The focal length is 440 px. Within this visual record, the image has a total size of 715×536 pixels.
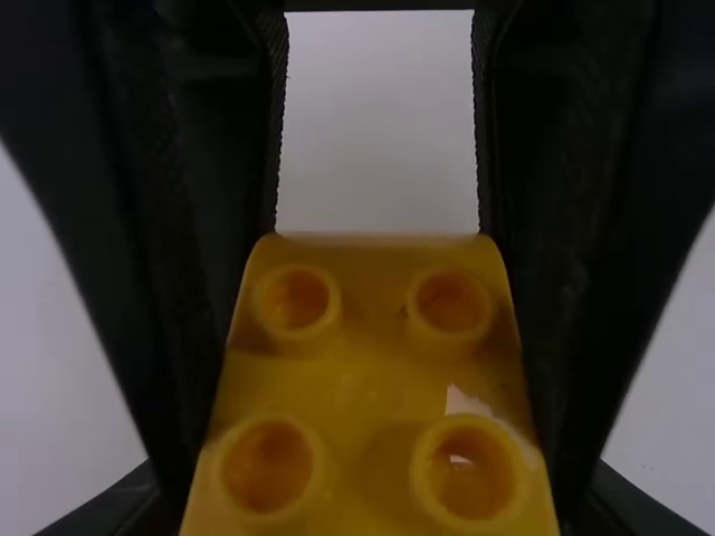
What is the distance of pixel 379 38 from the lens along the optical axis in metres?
0.225

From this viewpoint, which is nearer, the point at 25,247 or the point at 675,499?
the point at 675,499

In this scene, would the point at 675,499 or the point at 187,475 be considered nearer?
the point at 187,475

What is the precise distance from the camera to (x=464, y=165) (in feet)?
0.532

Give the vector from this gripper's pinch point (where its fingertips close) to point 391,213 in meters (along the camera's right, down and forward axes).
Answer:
(0.008, -0.054, 0.052)

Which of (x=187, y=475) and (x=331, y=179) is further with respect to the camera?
(x=331, y=179)

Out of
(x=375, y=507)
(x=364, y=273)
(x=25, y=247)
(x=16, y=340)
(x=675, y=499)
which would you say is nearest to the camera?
(x=375, y=507)

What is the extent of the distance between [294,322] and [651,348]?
10.3 centimetres

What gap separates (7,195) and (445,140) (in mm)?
160

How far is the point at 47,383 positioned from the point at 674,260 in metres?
0.132

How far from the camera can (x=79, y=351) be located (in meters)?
0.114

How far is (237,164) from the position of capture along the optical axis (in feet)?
0.248

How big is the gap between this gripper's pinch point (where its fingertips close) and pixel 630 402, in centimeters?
6.6

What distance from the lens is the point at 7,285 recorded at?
12.7cm

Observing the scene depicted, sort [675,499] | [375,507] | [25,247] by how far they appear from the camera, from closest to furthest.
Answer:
[375,507], [675,499], [25,247]

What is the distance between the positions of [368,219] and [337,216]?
10 millimetres

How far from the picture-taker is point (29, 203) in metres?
0.149

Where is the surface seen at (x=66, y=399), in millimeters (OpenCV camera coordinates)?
(-74, 31, 106)

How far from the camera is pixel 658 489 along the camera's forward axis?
9.4 centimetres

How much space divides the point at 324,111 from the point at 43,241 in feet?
0.373

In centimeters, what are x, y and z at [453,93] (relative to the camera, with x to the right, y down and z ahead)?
(3.8, -8.0, 19.3)

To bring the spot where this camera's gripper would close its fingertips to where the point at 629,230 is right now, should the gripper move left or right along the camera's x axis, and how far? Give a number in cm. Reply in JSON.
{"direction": "right", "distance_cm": 2.8}

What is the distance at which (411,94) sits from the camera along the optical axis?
19.2 centimetres

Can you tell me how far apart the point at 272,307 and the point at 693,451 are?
4.03 inches

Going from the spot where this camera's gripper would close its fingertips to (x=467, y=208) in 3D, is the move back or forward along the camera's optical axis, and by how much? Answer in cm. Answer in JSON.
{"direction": "forward", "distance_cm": 5.3}

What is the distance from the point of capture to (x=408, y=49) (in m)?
0.219

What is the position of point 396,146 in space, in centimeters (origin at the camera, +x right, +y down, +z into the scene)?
(1.1, -4.9, 16.9)
